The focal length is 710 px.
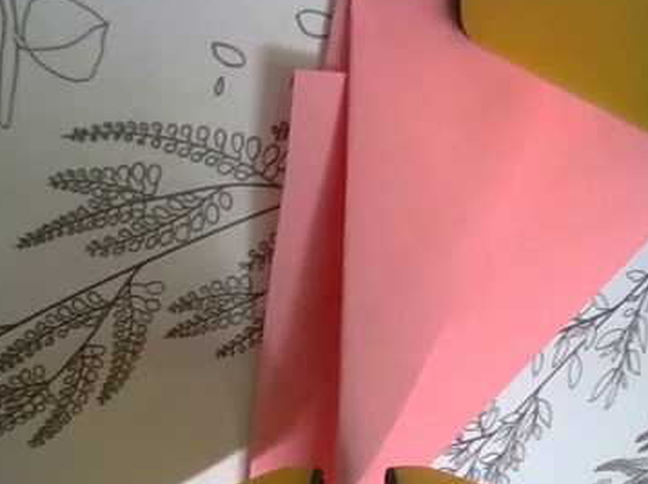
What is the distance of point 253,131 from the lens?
9.2cm

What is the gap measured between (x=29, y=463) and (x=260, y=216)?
0.043m

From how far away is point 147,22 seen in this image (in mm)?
83

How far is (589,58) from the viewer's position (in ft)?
0.261

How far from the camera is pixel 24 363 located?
86mm

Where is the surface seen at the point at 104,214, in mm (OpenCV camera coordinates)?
(-26, -3, 86)

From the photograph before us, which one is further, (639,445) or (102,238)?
(639,445)

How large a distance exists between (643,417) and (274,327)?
9.4cm

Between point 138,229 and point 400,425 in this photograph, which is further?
point 400,425

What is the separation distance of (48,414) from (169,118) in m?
0.040

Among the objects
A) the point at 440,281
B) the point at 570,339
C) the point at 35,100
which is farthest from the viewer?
the point at 570,339

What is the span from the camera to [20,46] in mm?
77

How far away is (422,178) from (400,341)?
26 millimetres

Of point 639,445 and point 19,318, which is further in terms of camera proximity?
point 639,445

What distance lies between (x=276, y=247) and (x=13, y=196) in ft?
0.112

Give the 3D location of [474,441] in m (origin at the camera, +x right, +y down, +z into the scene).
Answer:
(0.027, 0.036, 0.127)

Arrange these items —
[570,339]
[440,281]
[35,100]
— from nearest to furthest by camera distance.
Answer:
[35,100] < [440,281] < [570,339]

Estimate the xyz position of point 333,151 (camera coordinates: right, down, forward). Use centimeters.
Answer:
(0.1, -1.2, 9.7)

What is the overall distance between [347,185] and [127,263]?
0.032 metres

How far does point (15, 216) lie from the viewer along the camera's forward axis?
8.2cm

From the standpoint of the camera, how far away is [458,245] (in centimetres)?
11.1

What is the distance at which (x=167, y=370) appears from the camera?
0.313ft

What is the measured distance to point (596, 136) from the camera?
0.120 m
